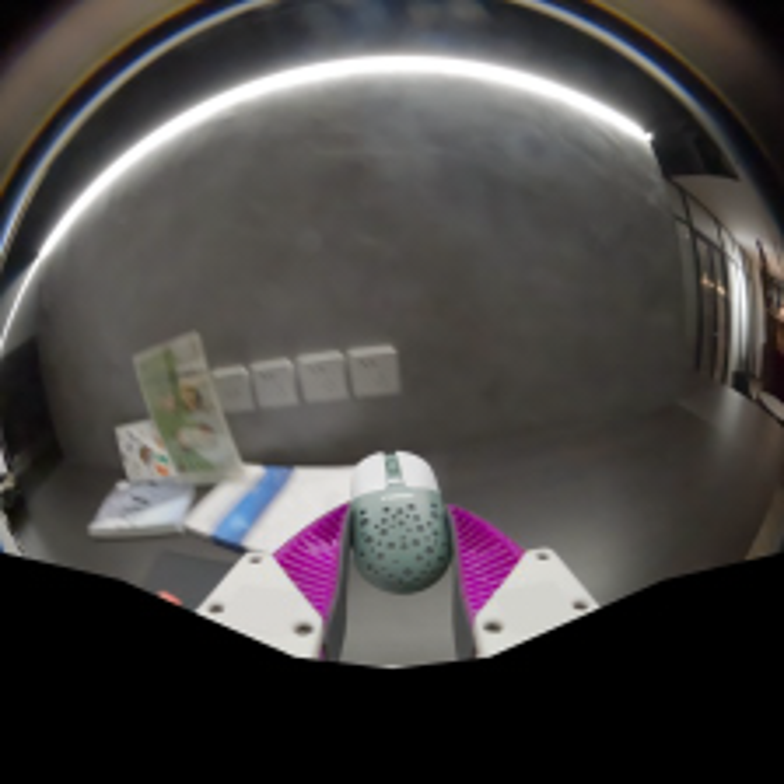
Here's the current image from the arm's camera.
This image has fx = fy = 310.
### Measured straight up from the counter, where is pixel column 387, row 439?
It's 4.3 cm up.

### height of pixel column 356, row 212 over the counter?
It's 50.3 cm up.

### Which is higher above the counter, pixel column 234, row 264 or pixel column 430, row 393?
Pixel column 234, row 264 is higher.

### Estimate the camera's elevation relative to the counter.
The camera is at 34.5 cm.

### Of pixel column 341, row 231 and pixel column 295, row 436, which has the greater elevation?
It's pixel column 341, row 231.

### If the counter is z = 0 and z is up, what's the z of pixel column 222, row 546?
Its height is 0.0 cm.

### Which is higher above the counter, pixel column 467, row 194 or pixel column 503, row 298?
Pixel column 467, row 194 is higher.

